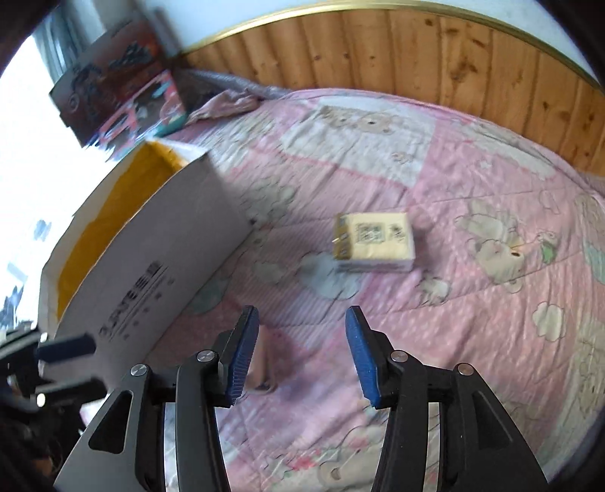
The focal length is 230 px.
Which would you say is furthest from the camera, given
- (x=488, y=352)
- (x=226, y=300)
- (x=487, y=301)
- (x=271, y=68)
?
(x=271, y=68)

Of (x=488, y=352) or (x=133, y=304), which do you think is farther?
(x=133, y=304)

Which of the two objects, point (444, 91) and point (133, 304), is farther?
point (444, 91)

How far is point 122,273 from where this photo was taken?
0.16m

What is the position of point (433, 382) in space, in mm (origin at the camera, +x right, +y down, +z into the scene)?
(47, 46, 63)

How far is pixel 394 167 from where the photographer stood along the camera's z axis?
0.28 metres

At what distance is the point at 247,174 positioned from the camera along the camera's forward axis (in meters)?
0.35

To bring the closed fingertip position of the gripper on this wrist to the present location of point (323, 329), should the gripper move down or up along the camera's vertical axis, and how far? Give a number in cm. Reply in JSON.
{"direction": "down", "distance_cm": 3.4}

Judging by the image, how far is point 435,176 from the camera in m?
0.26

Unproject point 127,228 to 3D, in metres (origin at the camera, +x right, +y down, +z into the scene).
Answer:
(-0.142, -0.018, 0.154)

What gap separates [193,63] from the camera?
1.718 ft

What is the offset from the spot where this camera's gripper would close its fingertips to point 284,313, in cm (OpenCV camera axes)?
(-1.6, 2.3, 8.7)

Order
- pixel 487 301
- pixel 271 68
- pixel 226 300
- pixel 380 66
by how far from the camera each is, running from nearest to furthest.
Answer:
1. pixel 487 301
2. pixel 226 300
3. pixel 380 66
4. pixel 271 68

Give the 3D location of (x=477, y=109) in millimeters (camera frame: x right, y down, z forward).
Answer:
(330, -262, 278)

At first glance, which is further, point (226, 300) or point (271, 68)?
point (271, 68)

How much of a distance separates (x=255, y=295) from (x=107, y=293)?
151 millimetres

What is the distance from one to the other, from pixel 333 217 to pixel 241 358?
0.21 m

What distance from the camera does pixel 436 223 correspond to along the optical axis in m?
0.23

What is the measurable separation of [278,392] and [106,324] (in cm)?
18.0

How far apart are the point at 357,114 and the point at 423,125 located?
5.01 inches

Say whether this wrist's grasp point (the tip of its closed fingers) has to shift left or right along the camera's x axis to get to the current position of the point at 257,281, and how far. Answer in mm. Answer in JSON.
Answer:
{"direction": "left", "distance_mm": 45}

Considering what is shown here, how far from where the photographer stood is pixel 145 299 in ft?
0.63

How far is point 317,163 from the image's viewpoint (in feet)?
1.06

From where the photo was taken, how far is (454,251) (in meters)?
0.20

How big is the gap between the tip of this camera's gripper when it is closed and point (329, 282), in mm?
98

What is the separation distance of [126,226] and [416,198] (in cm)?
30.1

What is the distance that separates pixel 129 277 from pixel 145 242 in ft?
0.12
